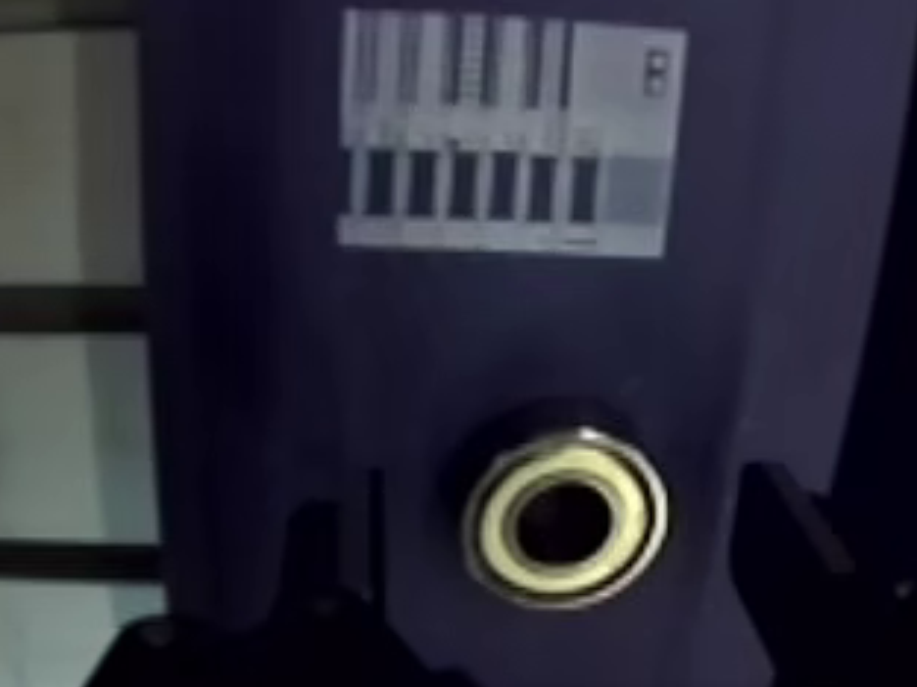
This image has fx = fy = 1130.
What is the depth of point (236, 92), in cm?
15.8
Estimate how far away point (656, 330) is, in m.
0.177
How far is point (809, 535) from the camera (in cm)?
14.6
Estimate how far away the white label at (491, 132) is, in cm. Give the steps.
True span ~ 5.0 cm
Endpoints: (341, 127), (673, 139)
Span in pixels = sqrt((673 - 341)**2 + (139 - 127)**2) = 332 px
Distance from the camera = focal length * true span / span in pixels = 1130 * 5.0 / 332 = 17.0 cm
